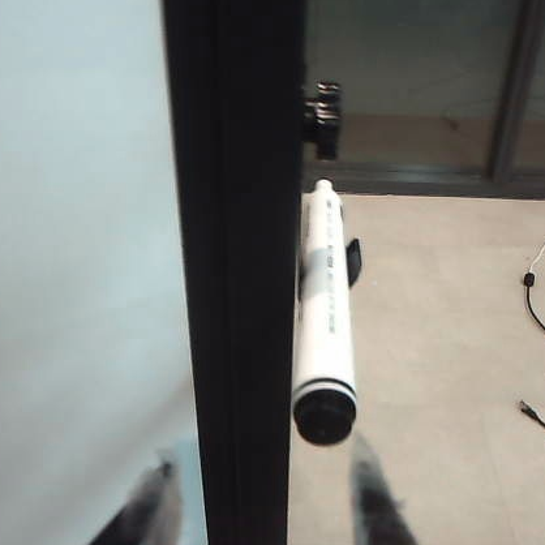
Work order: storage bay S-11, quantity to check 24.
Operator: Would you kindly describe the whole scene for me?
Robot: A white marker-like object with a black end sits alongside a dark vertical bar, with a pale panel to the left of the bar. Behind it is a light-coloured floor with some cable ends at the right, and dark-framed glass panels are at the top. Two blurry gripper fingers show at the bottom edge.
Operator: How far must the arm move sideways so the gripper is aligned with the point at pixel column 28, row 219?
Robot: 82 mm to the left
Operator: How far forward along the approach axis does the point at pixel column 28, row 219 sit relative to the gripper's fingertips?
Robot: 94 mm
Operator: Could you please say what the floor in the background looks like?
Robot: The floor is a smooth, light beige surface.
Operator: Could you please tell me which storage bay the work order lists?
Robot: The work order lists storage bay S-11.
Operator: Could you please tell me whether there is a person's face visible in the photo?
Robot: No, there is no person's face visible in the photo.
